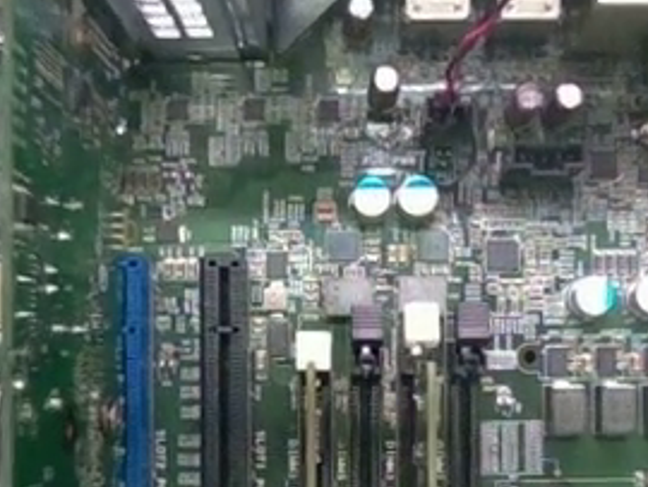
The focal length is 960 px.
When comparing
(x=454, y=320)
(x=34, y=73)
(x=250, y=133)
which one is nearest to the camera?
(x=34, y=73)

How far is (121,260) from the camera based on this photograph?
19.0 cm

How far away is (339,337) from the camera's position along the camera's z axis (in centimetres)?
19.6

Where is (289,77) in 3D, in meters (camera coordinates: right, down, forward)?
(-0.007, -0.035, 0.206)

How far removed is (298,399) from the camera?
0.20 metres

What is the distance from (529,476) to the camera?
193 mm

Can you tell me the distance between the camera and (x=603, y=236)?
19.9 centimetres

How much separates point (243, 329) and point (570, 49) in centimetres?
9.0

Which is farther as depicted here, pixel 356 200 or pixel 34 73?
pixel 356 200

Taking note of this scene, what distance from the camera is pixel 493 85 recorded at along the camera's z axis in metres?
0.20

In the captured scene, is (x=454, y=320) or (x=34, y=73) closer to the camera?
(x=34, y=73)

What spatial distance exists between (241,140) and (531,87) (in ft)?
0.20

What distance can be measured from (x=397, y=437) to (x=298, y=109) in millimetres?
72

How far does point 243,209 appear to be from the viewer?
0.20 metres

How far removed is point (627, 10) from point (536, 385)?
0.08 meters

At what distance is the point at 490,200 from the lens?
201 mm

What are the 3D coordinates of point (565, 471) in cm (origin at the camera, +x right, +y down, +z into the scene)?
(5.0, 4.8, 19.3)

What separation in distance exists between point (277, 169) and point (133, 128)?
3.1 centimetres

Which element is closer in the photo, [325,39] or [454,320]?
[454,320]

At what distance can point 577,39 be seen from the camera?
0.643 ft

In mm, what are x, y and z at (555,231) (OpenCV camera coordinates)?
(49, -2, 200)

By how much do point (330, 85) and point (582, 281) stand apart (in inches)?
2.64

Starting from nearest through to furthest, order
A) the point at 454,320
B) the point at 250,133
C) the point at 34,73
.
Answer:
the point at 34,73 → the point at 454,320 → the point at 250,133
